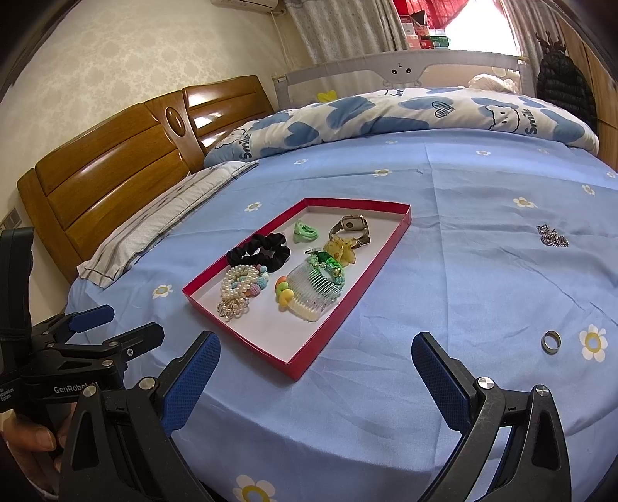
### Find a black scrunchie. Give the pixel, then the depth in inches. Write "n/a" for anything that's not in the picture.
(259, 251), 12.8 inches

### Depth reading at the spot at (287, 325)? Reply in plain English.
The range from the camera to the spot at (287, 325) is 9.4 inches.

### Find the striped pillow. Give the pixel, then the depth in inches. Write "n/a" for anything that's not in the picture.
(162, 224), 23.8 inches

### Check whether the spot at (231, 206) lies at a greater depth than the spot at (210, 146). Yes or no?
no

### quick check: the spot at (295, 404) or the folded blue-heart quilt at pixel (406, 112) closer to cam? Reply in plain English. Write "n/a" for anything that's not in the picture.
Comparing the spot at (295, 404) with the folded blue-heart quilt at pixel (406, 112), the nearer to the camera is the spot at (295, 404).

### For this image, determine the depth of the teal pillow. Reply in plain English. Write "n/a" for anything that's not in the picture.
n/a

